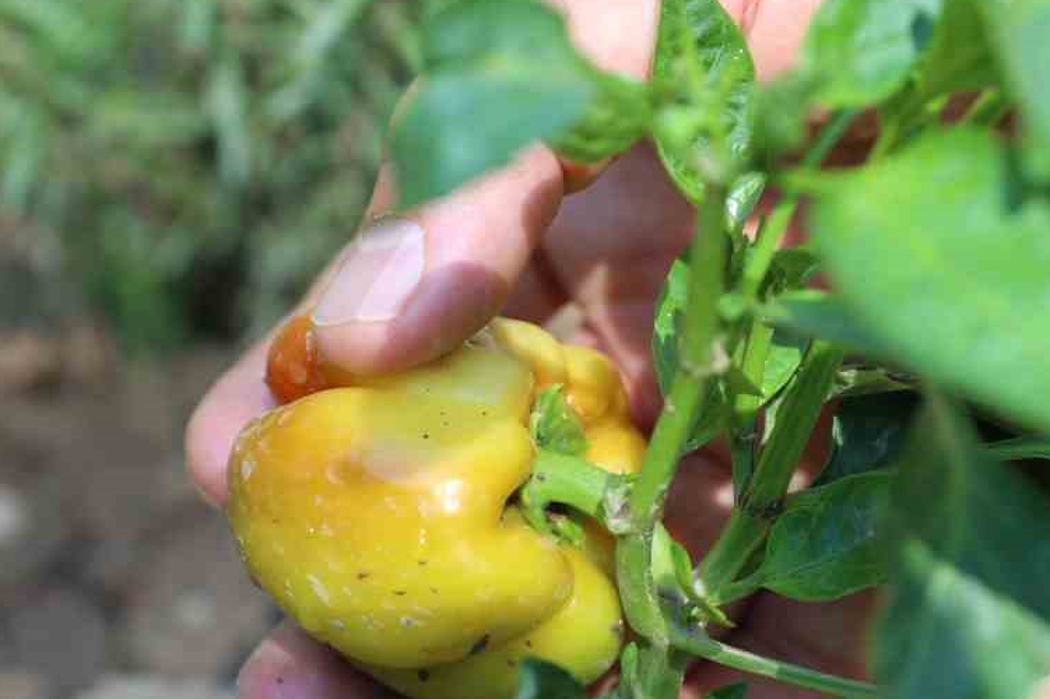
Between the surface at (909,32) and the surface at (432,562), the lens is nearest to the surface at (909,32).
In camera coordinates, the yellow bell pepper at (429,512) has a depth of 45 cm.
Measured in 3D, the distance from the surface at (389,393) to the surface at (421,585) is 3 cm.
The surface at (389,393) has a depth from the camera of 47 cm.
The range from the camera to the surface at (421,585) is 46 cm.
